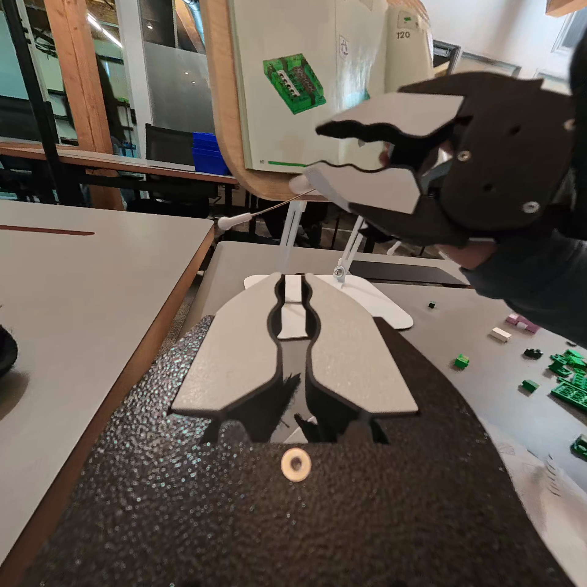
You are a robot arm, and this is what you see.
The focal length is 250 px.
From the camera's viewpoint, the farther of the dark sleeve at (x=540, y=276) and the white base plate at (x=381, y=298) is the white base plate.
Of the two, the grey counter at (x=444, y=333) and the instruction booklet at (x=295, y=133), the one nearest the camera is the instruction booklet.
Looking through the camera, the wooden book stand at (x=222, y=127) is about 177 millimeters away.
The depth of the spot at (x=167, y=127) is 3099 millimeters.
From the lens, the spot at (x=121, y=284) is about 248 millimeters away.
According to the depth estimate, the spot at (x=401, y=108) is 152 millimeters from the camera.
